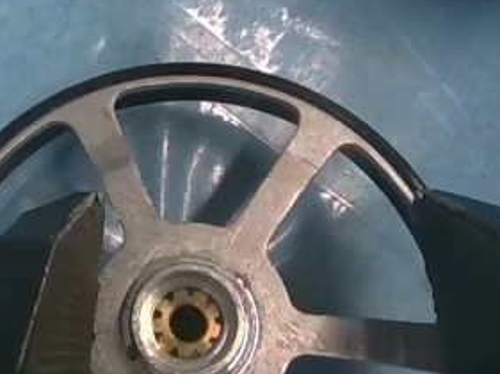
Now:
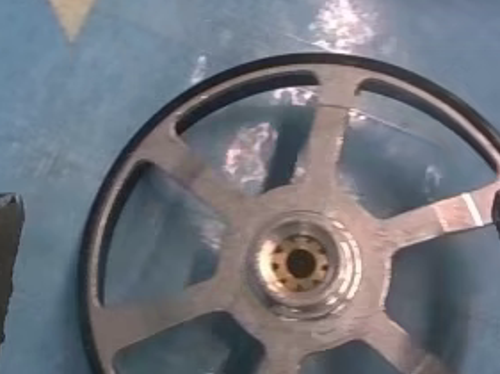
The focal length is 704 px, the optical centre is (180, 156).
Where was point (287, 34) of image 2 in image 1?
[213, 32]
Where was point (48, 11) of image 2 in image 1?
out of view
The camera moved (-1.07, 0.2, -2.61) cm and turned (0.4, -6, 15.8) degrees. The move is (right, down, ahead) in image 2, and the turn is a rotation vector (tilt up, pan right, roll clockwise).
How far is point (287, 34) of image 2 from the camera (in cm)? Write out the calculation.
In image 1: (213, 32)
Lens distortion: small
Without the rotation = (213, 32) rotated by (-0.4, 6, -15.8) degrees = (252, 22)
Parallax in x = 252 − 287 = -35 px
Pixels from centre = 252 − 180 = 72 px
Depth = (focal length × move right − pixels from centre × move ahead) ÷ parallax = (704 × (-1.07) − 72 × (-2.61)) ÷ (-35) = (-753.28 − (-187.92)) ÷ (-35) = -565.36 ÷ (-35) = 16.2 cm
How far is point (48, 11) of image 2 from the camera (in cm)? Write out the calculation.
In image 1: out of view, so can't triangulate
Depth ≈ 15.9 cm
